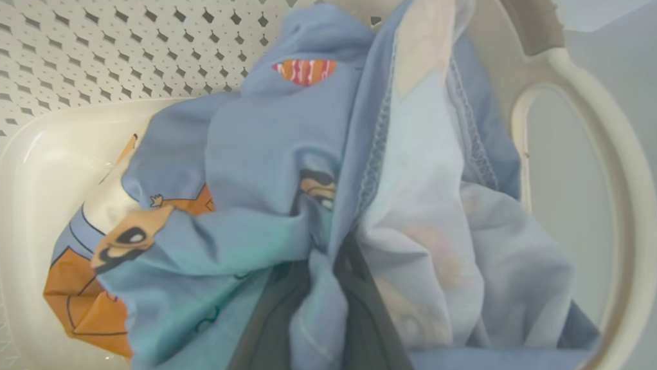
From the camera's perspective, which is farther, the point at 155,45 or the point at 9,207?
the point at 9,207

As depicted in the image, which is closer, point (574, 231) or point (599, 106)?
point (599, 106)

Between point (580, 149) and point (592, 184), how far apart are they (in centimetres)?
3.0

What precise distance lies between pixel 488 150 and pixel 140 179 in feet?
0.513

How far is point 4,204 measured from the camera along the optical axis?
7.06 inches

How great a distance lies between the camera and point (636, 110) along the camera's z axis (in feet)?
0.877

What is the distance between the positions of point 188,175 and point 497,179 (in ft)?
0.445

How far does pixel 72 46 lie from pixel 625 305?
22.1 centimetres

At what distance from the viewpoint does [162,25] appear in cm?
13.1

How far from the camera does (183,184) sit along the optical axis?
155 mm

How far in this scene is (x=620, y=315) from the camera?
3.24 inches

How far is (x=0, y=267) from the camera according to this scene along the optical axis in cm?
17.6

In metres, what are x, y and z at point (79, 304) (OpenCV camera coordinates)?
(-0.133, 0.064, 0.165)

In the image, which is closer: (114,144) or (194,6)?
(194,6)

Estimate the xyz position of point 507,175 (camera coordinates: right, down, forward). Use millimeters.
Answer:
(59, -3, 103)

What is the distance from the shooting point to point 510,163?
0.337 feet

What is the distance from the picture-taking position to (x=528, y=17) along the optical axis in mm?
91

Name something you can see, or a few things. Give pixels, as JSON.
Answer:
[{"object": "clothes", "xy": [305, 211]}]
